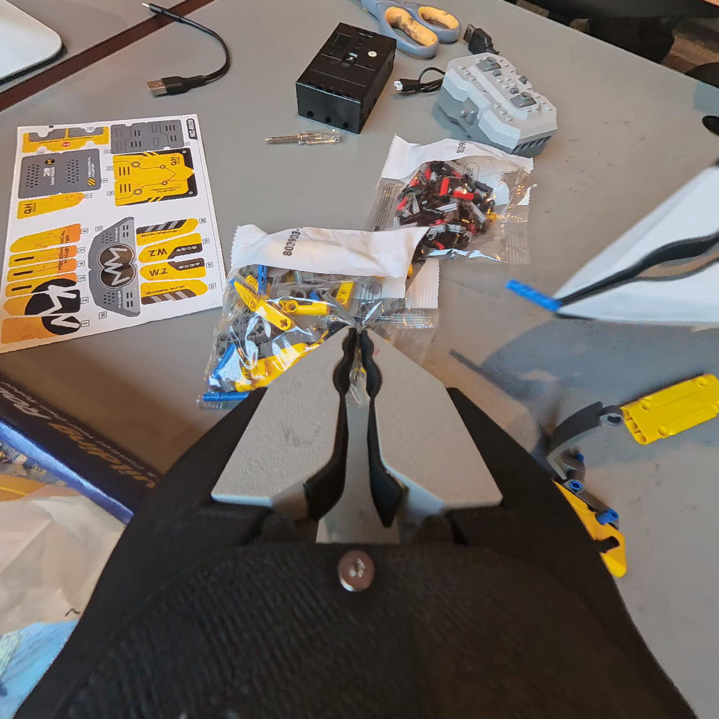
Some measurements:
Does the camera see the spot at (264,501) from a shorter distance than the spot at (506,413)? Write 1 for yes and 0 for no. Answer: 1
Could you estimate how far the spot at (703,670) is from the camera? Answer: Roughly 14.4 centimeters from the viewpoint.
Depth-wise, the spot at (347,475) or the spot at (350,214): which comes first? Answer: The nearer one is the spot at (347,475).
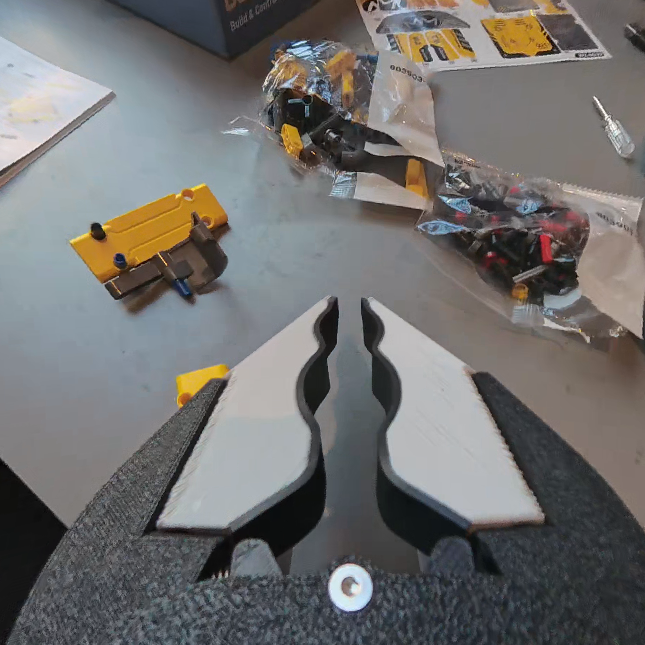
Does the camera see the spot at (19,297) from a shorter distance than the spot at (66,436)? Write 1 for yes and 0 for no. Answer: 0
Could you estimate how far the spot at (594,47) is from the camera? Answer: Roughly 31.0 centimeters from the viewpoint.
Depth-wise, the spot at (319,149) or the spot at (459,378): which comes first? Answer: The nearer one is the spot at (459,378).
